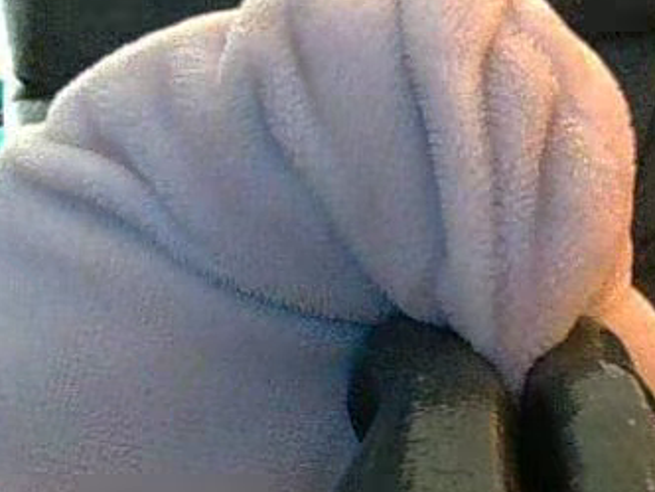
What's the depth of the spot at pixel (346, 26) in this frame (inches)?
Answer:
Close to 3.5 in.
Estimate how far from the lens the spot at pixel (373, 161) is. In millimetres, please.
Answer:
Depth: 87 mm.
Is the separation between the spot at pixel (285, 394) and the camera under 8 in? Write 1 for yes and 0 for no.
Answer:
1
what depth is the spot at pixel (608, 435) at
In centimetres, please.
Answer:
About 6.4 cm from the camera.
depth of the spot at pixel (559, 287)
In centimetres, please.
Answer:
8.1 cm from the camera.
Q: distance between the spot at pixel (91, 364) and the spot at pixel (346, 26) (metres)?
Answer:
Close to 0.051 m.
